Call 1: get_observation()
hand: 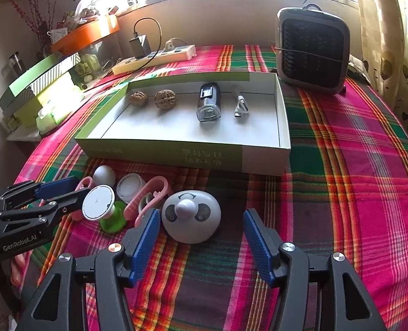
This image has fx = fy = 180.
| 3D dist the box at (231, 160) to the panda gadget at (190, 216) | 0.06 meters |
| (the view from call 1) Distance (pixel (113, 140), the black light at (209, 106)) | 0.11 meters |
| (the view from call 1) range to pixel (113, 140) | 0.17 meters |
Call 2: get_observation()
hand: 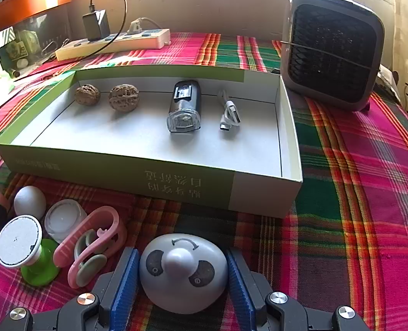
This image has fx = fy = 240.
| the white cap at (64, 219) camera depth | 0.12 meters |
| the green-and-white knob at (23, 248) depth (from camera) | 0.09 meters |
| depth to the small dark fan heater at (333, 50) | 0.21 meters |
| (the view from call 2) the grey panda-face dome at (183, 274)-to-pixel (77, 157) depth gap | 0.04 meters |
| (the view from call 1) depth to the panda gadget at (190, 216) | 0.12 meters |
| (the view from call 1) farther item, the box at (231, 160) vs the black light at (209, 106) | The black light |
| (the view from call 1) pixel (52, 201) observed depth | 0.12 meters |
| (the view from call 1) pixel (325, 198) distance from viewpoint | 0.13 meters |
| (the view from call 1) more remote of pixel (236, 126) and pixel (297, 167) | Pixel (236, 126) |
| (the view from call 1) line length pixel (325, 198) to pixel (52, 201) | 0.24 meters |
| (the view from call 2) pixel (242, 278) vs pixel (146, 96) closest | Pixel (242, 278) |
